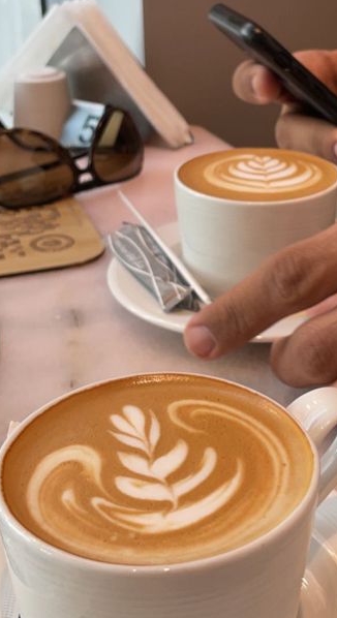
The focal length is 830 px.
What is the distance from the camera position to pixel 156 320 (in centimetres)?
59

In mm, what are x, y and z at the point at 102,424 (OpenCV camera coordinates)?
(-27, 47, 351)

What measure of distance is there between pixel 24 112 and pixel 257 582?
882 mm

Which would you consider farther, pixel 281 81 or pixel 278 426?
pixel 281 81

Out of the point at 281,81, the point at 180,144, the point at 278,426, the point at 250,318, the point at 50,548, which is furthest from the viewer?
the point at 180,144

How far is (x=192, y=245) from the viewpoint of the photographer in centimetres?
64

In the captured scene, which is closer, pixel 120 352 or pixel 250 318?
pixel 250 318

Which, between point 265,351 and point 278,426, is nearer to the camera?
point 278,426

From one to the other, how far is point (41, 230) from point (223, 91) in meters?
0.51

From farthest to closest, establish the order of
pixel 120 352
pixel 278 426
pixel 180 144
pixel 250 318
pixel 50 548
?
pixel 180 144 → pixel 120 352 → pixel 250 318 → pixel 278 426 → pixel 50 548

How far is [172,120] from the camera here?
3.46 ft

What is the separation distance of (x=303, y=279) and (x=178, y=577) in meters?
0.26

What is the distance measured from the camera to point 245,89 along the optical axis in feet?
2.91

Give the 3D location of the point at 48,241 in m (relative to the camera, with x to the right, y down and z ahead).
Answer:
(-0.11, -0.06, 0.77)

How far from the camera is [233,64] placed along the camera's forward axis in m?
1.17

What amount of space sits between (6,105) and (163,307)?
24.7 inches

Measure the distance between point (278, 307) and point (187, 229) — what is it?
156mm

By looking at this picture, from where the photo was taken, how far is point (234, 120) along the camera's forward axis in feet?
4.03

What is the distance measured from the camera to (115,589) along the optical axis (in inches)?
11.1

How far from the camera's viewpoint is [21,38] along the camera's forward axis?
134 cm

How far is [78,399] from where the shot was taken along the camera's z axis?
0.36m

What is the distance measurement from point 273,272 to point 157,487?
0.21m

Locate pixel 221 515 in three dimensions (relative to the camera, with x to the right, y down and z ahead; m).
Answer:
(0.02, 0.07, 0.31)
